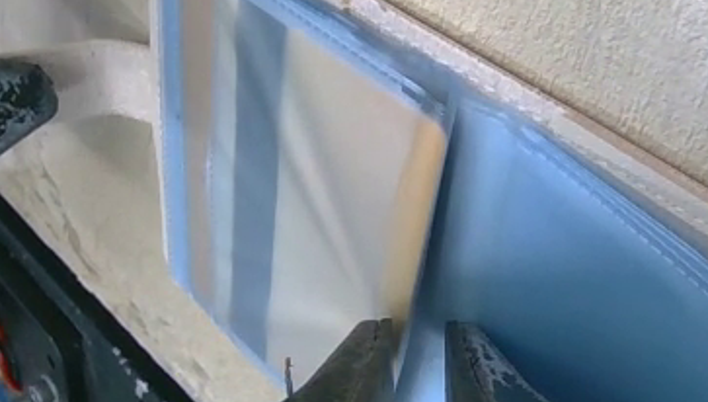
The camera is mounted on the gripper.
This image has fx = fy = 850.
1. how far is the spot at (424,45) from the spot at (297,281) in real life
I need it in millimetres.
Approx. 62 mm
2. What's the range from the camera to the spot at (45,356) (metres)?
Approx. 0.333 m
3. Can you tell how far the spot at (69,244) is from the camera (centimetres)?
Approx. 30.3 cm
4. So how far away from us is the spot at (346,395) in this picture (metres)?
Approx. 0.103 m
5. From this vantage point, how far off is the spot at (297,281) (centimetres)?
Approx. 17.3 cm
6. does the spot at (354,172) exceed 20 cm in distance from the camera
No
